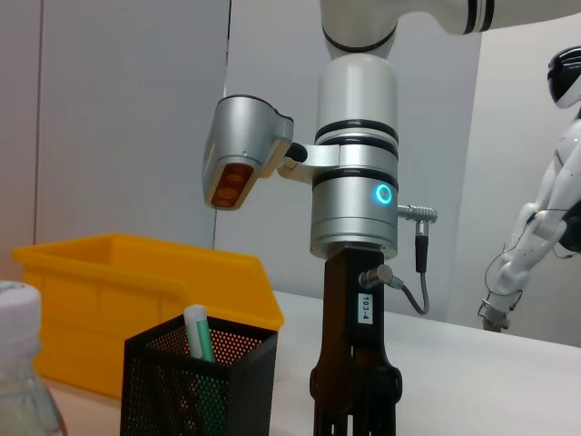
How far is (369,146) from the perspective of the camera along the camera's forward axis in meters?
0.404

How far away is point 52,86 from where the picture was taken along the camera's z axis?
57.4 centimetres

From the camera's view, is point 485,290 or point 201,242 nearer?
point 201,242

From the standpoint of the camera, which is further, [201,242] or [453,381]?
[201,242]

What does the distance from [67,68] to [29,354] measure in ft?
1.589

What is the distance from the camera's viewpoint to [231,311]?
0.572 meters

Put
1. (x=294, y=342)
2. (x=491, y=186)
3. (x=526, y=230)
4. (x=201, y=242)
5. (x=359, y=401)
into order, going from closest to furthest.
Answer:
(x=359, y=401) < (x=294, y=342) < (x=201, y=242) < (x=526, y=230) < (x=491, y=186)

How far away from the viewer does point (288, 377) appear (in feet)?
1.877

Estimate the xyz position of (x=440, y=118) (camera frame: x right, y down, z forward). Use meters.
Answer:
(0.237, -0.155, 0.845)

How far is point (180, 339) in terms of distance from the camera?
1.270 feet

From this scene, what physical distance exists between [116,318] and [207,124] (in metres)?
0.486

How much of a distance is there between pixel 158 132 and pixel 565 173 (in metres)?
1.476

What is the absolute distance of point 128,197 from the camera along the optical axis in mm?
719

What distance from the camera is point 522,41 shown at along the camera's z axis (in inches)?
95.95

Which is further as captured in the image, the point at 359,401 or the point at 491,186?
the point at 491,186

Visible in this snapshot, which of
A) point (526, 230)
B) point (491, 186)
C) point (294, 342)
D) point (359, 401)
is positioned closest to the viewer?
point (359, 401)

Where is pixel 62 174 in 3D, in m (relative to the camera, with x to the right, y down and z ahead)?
(-0.240, -0.049, 0.602)

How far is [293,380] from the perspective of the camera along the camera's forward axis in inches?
22.26

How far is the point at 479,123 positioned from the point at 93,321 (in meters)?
2.348

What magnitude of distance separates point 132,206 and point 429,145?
0.450 m

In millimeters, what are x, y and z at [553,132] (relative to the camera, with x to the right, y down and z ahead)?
(1173, -386, 2440)

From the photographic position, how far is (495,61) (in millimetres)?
2472

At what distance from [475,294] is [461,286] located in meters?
0.070
